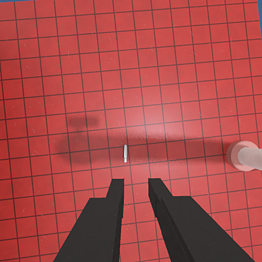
Q: How long would a straight line from the surface at column 111, row 38 to the plug at column 125, row 153 be? I need it in inches. Leave out the unit.
A: 13.5
Q: How far away from the viewer does the plug at column 125, row 153 sit? I need it in inches. Leave out the unit.
A: 13.5
Q: How far does the camera sit from the surface at column 151, row 211? I need it in inches. Leave out the unit.
A: 14.1
Q: How far into the scene is the surface at column 180, row 69, counting from the camera? I need it in inches. Leave out the unit.
A: 14.3
Q: Taking depth into account, what's the distance between the surface at column 121, row 29 and the surface at column 180, row 69? I need it in inches. Leave out the unit.
A: 8.5
Q: So how far away from us is the surface at column 12, row 188 in this picture? I need it in inches. Leave out the unit.
A: 13.6
